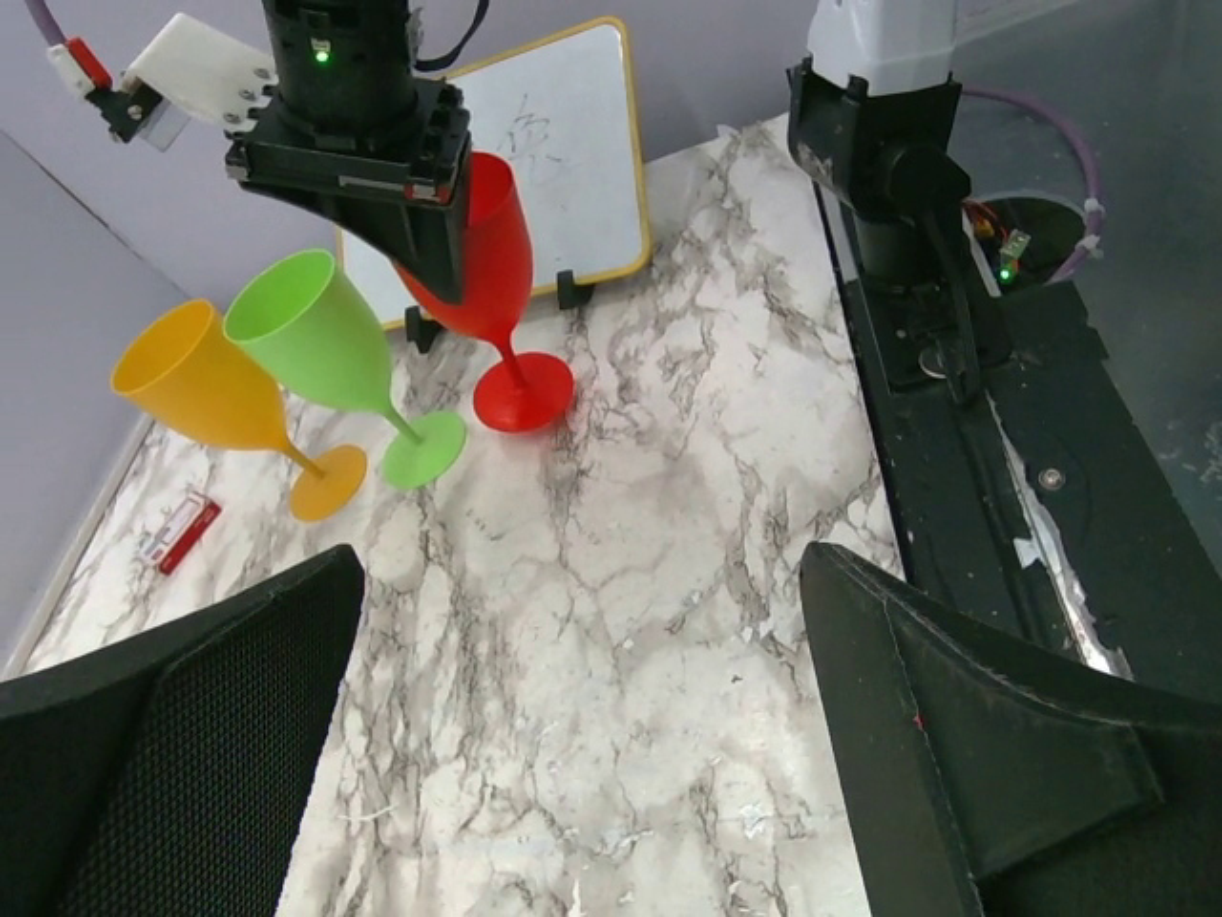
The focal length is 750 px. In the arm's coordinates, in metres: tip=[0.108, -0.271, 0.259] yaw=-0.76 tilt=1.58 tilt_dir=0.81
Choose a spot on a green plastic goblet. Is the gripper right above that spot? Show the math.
Green plastic goblet: pixel (302, 323)
Going straight down, the gripper lands at: (823, 849)
Error right in the picture ≈ -0.224 m
Error up in the picture ≈ 0.269 m
Picture right, in the arm's axes = (cos(yaw), sin(yaw)) = (cos(-0.76), sin(-0.76)) = (0.725, -0.689)
Picture up, in the arm's axes = (-sin(yaw), cos(yaw)) = (0.689, 0.725)
Move = error right · picture right + error up · picture up = -0.224 · (0.725, -0.689) + 0.269 · (0.689, 0.725) = (0.023, 0.349) m
Target = tip + move = (0.108, -0.271) + (0.023, 0.349) = (0.131, 0.078) m
Length of the move = √(0.023² + 0.349²) = 0.350 m
Lined up (within 0.02 m)? 0.350 ≥ 0.02, so no
